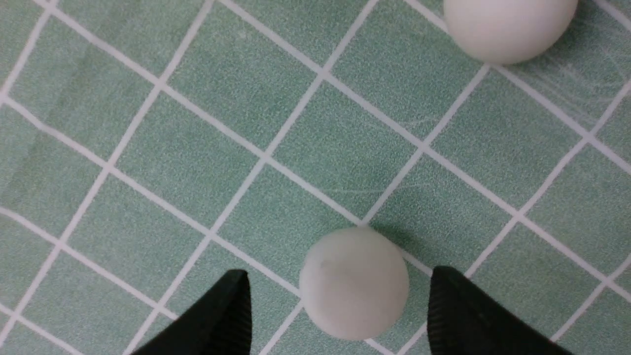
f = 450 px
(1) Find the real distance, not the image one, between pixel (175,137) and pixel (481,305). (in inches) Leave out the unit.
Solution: 5.1
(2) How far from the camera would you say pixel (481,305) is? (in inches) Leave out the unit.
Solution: 3.6
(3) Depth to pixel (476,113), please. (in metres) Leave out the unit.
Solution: 0.172
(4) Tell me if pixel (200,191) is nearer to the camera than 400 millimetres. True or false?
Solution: true
